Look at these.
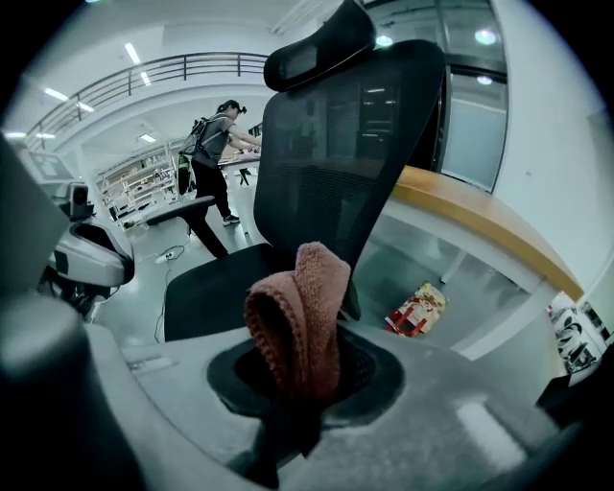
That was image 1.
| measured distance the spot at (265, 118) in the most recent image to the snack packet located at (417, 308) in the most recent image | 1083 mm |
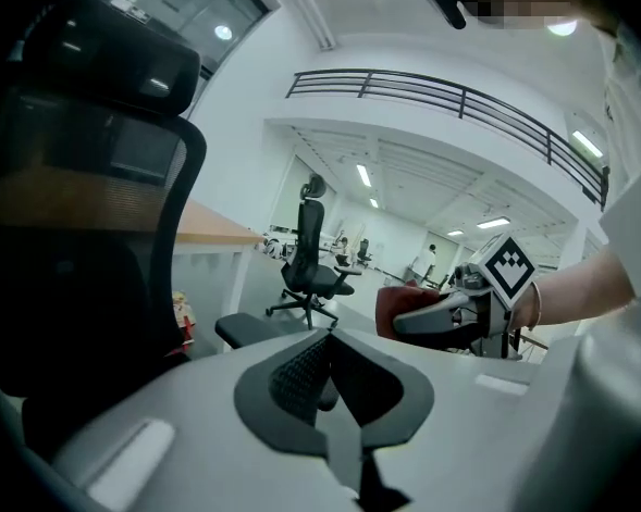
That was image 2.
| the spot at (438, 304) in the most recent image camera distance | 174 mm |
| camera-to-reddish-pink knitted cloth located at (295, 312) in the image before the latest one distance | 72 mm |
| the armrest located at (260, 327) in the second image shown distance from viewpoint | 289 mm |
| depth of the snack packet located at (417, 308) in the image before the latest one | 641 mm |
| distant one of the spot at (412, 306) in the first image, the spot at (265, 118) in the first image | the spot at (412, 306) in the first image |
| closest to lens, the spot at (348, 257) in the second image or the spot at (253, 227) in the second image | the spot at (253, 227) in the second image |
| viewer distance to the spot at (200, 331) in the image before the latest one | 311 mm |
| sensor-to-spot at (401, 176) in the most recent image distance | 3344 mm |
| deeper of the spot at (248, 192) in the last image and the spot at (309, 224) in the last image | the spot at (248, 192) in the last image |
